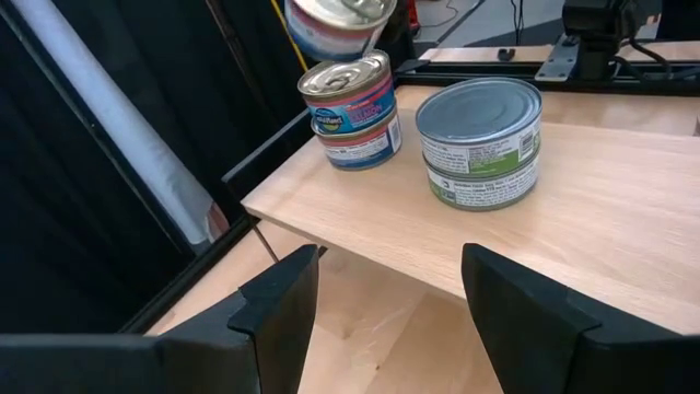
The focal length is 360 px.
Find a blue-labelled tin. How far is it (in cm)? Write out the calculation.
Location: (346, 89)
Opposite edges: (307, 104), (391, 85)
Size in pixels = √((391 − 307)² + (104 − 85)²) = 86 px
Real size ≈ 7.8 cm
Distance = focal length × real size ÷ size in pixels = 360 × 7.8 ÷ 86 = 32.7 cm
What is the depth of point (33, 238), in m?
1.124
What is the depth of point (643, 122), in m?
0.509
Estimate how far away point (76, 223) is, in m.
1.233
